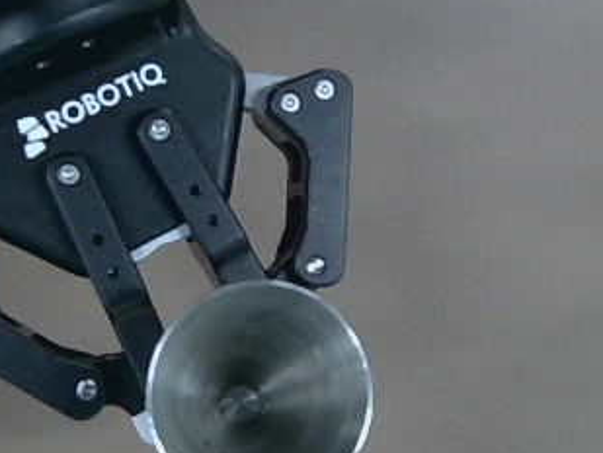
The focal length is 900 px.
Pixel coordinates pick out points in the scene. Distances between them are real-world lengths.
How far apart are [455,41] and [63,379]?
1.106 feet

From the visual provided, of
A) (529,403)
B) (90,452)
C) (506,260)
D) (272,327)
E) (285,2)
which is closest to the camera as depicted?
(272,327)

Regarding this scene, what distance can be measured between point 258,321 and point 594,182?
307mm

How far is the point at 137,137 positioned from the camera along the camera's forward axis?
235 mm

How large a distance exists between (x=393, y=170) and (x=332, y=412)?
26.8 centimetres

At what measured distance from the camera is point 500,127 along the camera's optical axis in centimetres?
48.0

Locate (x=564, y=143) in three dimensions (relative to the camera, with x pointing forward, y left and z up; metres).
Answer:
(0.479, -0.138, 0.043)

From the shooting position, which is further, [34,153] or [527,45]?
[527,45]

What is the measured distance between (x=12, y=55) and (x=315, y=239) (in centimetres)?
9.3

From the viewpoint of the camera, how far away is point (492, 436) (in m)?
0.410

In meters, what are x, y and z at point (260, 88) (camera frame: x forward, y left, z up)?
(0.250, 0.011, 0.038)

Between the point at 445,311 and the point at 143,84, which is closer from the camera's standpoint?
the point at 143,84

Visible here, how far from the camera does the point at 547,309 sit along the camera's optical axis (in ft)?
1.438

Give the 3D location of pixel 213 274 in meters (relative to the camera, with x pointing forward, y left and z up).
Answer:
(0.243, 0.024, -0.013)

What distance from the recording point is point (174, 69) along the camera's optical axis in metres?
0.236

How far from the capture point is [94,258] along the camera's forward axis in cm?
23.1

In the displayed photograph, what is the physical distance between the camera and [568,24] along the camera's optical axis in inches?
20.15

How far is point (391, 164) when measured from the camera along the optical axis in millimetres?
465

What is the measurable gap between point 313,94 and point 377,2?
279 mm

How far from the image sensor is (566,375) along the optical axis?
425mm

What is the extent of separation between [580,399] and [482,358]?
0.155 feet

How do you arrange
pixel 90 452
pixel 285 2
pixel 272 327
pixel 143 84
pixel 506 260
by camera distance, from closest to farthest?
pixel 272 327 → pixel 143 84 → pixel 90 452 → pixel 506 260 → pixel 285 2

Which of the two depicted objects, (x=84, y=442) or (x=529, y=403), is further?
(x=529, y=403)
